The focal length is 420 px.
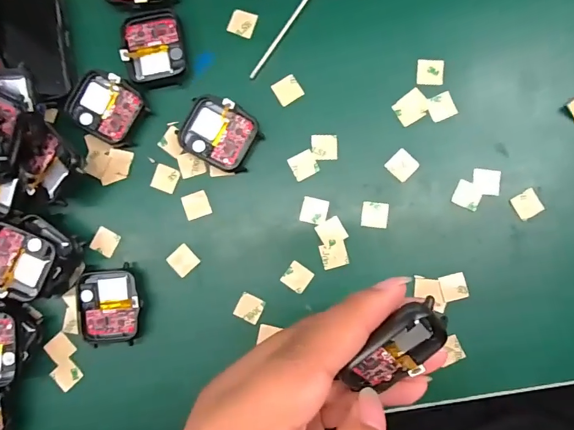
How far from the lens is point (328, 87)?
0.263 meters

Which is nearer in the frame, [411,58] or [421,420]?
[411,58]

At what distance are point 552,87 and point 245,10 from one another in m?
0.196

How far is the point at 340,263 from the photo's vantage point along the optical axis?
256 millimetres

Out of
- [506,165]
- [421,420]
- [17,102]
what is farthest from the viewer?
[421,420]

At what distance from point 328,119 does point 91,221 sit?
0.535 ft

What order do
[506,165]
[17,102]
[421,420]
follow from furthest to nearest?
[421,420] → [506,165] → [17,102]

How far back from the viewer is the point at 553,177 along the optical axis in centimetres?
25.5

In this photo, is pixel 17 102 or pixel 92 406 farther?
pixel 92 406

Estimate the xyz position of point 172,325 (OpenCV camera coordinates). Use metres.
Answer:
(-0.073, 0.071, 0.265)

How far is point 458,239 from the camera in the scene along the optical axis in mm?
256

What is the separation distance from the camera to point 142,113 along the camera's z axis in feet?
0.847

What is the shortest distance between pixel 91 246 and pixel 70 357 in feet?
0.230

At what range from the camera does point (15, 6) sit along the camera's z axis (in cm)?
27.1

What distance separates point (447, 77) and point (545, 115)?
0.064 m

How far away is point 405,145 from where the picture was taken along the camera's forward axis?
0.259 m

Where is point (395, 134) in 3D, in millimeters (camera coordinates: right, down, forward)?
(66, -49, 259)

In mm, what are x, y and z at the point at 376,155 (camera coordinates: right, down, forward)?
(55, -37, 259)

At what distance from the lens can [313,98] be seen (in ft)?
0.864

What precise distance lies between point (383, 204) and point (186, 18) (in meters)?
0.168

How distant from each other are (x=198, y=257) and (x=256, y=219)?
0.141 feet

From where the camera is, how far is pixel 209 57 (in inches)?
10.42

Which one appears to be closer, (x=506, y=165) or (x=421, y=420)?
(x=506, y=165)
